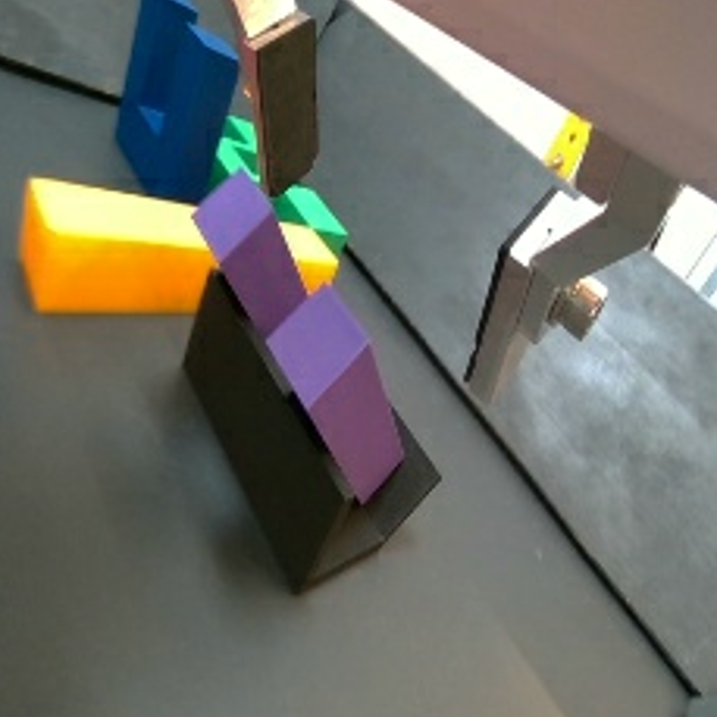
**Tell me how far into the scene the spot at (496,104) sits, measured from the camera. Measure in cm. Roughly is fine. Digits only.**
62

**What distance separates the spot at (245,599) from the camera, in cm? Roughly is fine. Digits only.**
20

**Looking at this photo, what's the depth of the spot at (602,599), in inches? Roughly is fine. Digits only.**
13

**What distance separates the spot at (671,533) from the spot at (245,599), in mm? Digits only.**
309

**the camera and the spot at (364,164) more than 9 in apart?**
Yes

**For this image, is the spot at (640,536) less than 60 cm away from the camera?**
Yes

